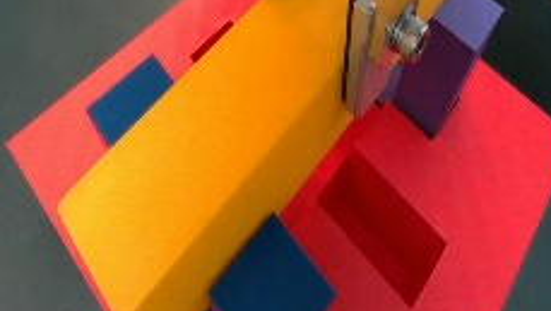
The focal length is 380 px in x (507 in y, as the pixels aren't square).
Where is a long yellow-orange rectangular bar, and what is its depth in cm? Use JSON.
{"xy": [172, 203], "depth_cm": 10.4}
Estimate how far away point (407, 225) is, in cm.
21.1
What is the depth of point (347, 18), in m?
0.11
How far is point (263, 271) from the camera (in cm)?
12.6
